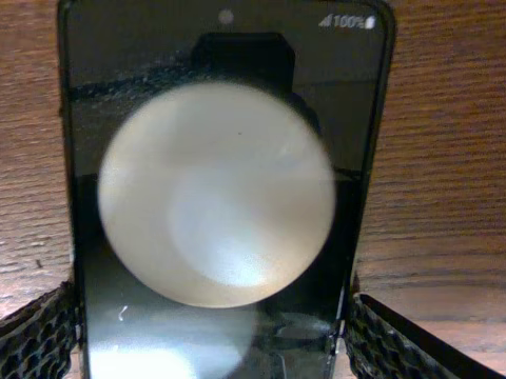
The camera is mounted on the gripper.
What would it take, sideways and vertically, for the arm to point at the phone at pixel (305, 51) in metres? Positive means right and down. (+0.02, -0.07)
